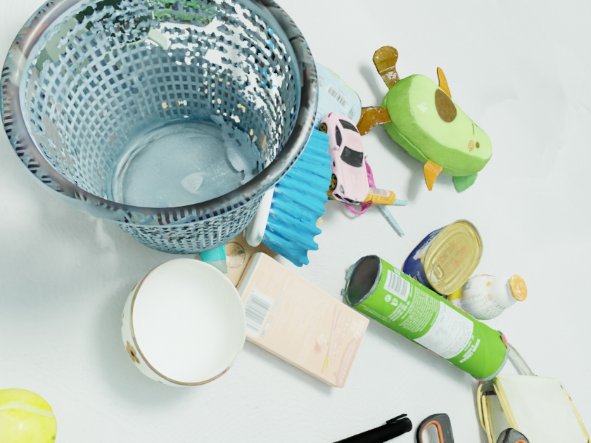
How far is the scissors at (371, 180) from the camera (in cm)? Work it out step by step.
Edge pixels: (345, 206), (404, 233)
Actual size parallel to the image plane ≈ 8.8 cm
Size in pixels = sqrt((404 - 345)^2 + (233 - 206)^2) = 65 px
Focal length ≈ 650 px
Depth = focal length * actual size / size in pixels = 650 * 8.8 / 65 = 88.0 cm
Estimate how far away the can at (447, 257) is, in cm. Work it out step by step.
Edge pixels: (471, 222), (424, 285)
Actual size parallel to the image plane ≈ 10.8 cm
Size in pixels = sqrt((471 - 424)^2 + (285 - 222)^2) = 79 px
Depth = focal length * actual size / size in pixels = 650 * 10.8 / 79 = 88.9 cm
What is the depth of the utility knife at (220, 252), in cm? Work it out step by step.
Edge pixels: (199, 172), (225, 274)
Actual size parallel to the image plane ≈ 11.0 cm
Size in pixels = sqrt((225 - 199)^2 + (274 - 172)^2) = 105 px
Depth = focal length * actual size / size in pixels = 650 * 11.0 / 105 = 68.1 cm
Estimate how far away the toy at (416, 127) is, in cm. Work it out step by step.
Edge pixels: (372, 59), (491, 157)
Actual size parallel to the image plane ≈ 22.6 cm
Size in pixels = sqrt((491 - 372)^2 + (157 - 59)^2) = 154 px
Depth = focal length * actual size / size in pixels = 650 * 22.6 / 154 = 95.4 cm
